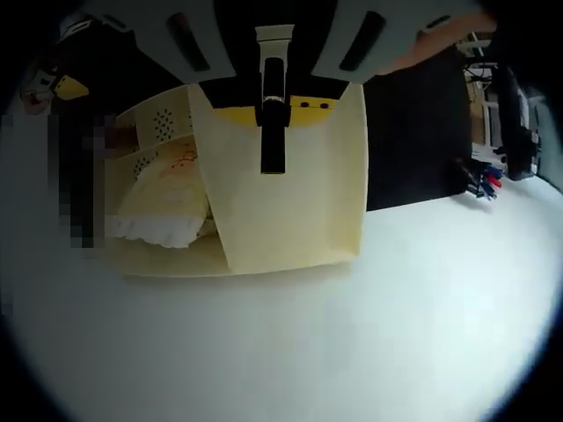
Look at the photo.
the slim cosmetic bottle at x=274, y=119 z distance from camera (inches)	4
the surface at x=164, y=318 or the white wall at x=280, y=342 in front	white wall at x=280, y=342
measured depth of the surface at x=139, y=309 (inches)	7
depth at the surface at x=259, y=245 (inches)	7
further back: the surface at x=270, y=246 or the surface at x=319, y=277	surface at x=319, y=277
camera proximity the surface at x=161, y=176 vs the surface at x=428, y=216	surface at x=161, y=176
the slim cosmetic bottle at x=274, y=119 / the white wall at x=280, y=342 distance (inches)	7
